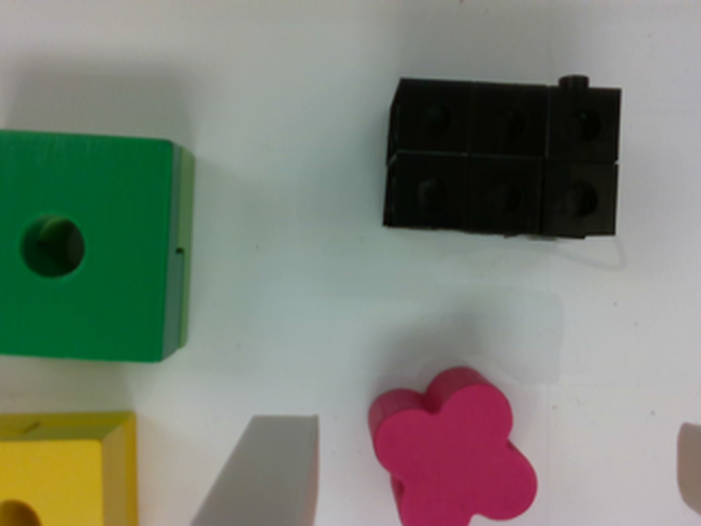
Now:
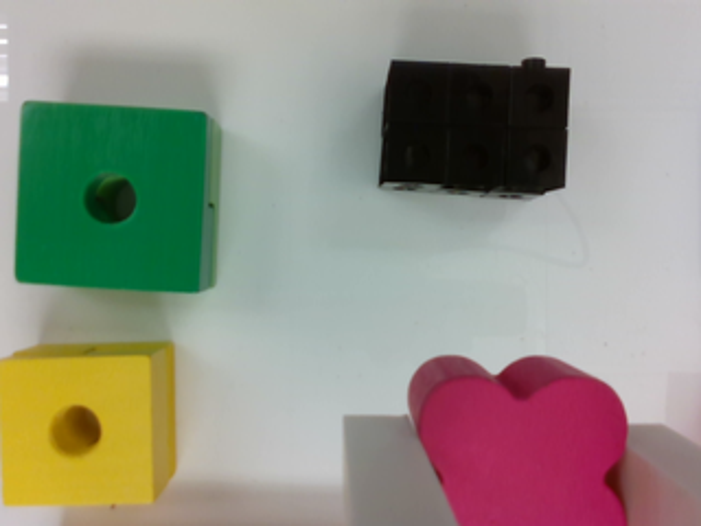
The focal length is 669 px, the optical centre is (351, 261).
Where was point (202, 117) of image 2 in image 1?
[167, 146]
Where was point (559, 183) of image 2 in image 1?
[608, 230]
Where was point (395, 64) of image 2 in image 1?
[404, 82]
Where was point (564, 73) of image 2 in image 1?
[613, 95]
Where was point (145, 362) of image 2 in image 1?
[95, 448]
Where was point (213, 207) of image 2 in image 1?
[183, 252]
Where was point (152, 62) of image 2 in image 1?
[110, 76]
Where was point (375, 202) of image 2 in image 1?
[379, 243]
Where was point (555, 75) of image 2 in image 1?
[602, 97]
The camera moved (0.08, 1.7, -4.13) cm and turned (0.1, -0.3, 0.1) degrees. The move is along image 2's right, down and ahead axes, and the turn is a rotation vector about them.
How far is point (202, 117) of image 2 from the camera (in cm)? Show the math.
Same point in image 1: (167, 146)
Lens distortion: small
Without the rotation = (167, 146) rotated by (-0.1, 0.3, -0.1) degrees = (171, 148)
Parallax in x = 171 - 202 = -31 px
Pixels from centre = 171 - 351 = -180 px
Depth = (focal length · move right - pixels from centre · move ahead) / parallax = (669 · 0.08 - (-180) · (-4.13)) / (-31) = (53.52 - 743.4) / (-31) = -689.88 / (-31) = 22.3 cm
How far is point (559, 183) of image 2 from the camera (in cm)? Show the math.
Same point in image 1: (608, 230)
Lens distortion: small
Without the rotation = (608, 230) rotated by (-0.1, 0.3, -0.1) degrees = (612, 231)
Parallax in x = 612 - 559 = 53 px
Pixels from centre = 612 - 351 = 261 px
Depth = (focal length · move right - pixels from centre · move ahead) / parallax = (669 · 0.08 - 261 · (-4.13)) / 53 = (53.52 - (-1077.93)) / 53 = 1131.45 / 53 = 21.3 cm
